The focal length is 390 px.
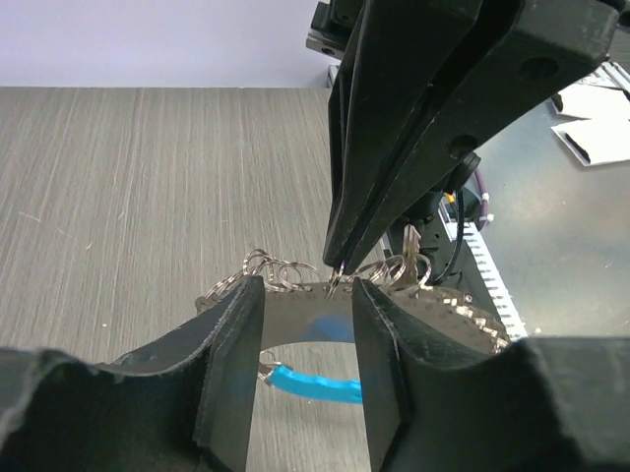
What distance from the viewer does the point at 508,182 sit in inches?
20.67

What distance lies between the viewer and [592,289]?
43.9 centimetres

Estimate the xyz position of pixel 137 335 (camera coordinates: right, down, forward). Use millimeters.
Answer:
(-165, 90, 355)

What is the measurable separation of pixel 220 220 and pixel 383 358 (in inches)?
14.96

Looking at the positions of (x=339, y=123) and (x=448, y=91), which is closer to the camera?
(x=448, y=91)

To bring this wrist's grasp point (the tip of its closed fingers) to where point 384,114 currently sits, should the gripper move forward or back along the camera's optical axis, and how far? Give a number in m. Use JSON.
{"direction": "back", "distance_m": 0.039}

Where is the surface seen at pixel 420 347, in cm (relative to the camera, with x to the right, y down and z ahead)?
(2.2, 2.2, 7.9)

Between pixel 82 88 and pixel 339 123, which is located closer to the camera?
pixel 339 123

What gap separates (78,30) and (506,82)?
0.619 meters

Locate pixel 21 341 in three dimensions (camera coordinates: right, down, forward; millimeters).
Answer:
(-262, 92, 340)

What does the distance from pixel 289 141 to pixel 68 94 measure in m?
0.316

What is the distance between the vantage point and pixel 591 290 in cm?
43.8

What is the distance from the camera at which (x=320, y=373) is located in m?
0.354

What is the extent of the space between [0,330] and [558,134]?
0.748 meters

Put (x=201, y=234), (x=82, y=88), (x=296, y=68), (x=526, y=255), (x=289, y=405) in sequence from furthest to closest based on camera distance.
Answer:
1. (x=296, y=68)
2. (x=82, y=88)
3. (x=526, y=255)
4. (x=201, y=234)
5. (x=289, y=405)

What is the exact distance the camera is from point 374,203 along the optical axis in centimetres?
14.0

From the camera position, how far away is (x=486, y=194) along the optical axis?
48.8cm

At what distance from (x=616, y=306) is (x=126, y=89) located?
2.254 ft

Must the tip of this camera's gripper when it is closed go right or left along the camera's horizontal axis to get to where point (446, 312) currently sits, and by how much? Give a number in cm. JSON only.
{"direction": "right", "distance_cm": 5.9}

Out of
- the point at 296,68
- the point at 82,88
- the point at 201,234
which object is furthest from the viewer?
the point at 296,68

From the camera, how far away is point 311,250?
1.413 feet

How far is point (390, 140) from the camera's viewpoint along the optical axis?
11.7 cm

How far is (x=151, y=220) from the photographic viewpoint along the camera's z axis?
42.9cm

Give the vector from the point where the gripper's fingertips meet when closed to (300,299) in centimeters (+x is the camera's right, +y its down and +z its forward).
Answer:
(-0.3, 0.9, 2.5)

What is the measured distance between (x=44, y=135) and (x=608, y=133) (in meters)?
0.809

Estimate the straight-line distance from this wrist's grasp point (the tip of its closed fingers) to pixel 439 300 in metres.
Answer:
0.059

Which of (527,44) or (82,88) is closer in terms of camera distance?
(527,44)
